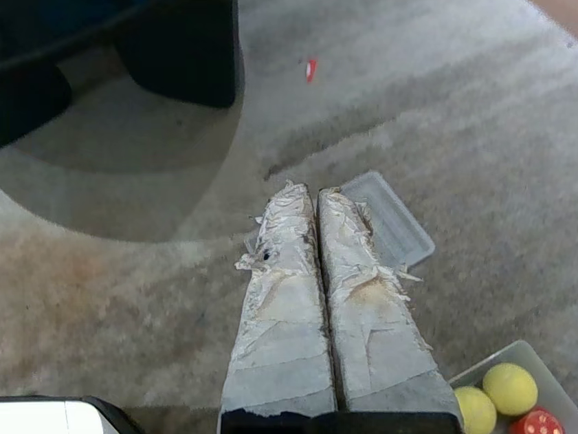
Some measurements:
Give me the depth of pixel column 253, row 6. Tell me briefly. Pixel column 253, row 6 has a depth from the camera of 1078 mm.
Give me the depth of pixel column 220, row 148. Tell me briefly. Pixel column 220, row 148 has a depth from the camera of 877 mm.
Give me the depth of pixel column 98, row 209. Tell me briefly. Pixel column 98, row 209 has a depth from the camera of 827 mm.
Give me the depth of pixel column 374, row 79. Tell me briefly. Pixel column 374, row 79 has a depth from the camera of 937 mm.
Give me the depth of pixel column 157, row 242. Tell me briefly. Pixel column 157, row 242 has a depth from the camera of 787 mm.
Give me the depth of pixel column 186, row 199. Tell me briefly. Pixel column 186, row 199 has a depth from the camera of 825 mm.
